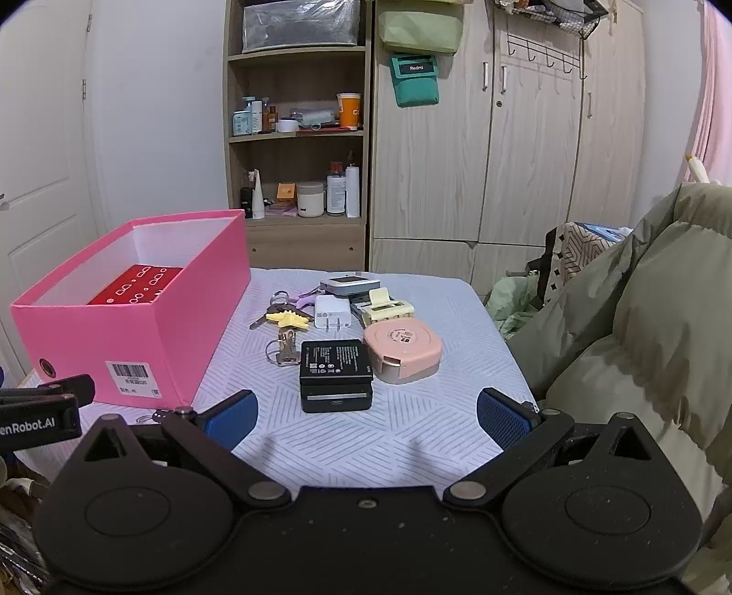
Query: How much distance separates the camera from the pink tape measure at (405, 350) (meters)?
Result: 0.322 meters
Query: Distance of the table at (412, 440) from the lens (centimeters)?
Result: 25.8 centimeters
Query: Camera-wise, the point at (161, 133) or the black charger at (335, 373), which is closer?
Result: the black charger at (335, 373)
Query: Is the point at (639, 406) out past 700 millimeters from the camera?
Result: nope
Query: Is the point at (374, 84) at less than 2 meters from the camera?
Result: yep
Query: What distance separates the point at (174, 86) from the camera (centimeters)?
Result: 111.0 centimeters
